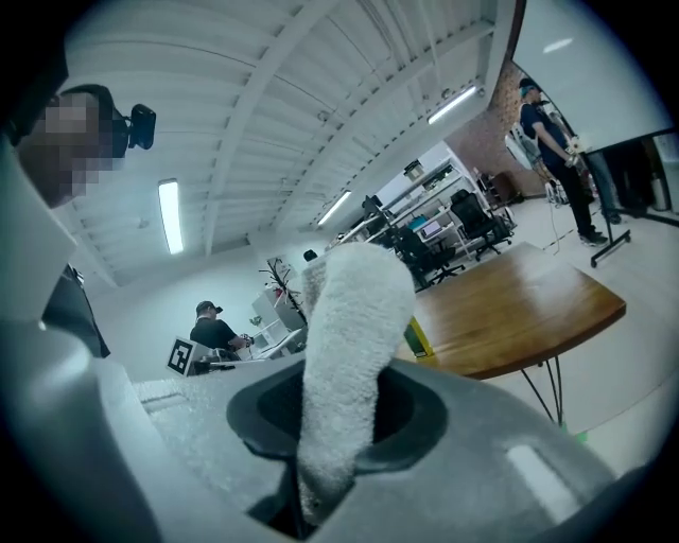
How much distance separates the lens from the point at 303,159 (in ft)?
7.088

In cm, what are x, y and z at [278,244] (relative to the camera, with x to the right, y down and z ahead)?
(-141.5, -63.2, 342.0)

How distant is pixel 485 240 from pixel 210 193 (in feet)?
13.047

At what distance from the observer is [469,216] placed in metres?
2.218

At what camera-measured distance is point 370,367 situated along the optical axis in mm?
69

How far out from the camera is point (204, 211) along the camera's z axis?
1791mm

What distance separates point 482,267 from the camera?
583mm

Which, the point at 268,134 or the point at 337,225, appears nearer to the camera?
the point at 268,134

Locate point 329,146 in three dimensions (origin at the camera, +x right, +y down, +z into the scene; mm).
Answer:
(-192, -1941, 2102)

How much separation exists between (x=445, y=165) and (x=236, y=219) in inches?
164.70

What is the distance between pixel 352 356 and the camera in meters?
0.069

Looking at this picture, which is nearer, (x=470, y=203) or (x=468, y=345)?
(x=468, y=345)

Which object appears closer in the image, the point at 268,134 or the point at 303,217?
the point at 268,134

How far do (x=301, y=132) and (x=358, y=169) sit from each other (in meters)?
1.881

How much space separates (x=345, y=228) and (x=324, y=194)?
1.462m

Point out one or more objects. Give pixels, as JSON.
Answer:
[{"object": "white terry cloth", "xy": [349, 317]}]

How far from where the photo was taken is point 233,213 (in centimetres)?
229.6

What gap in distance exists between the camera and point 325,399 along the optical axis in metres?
0.069
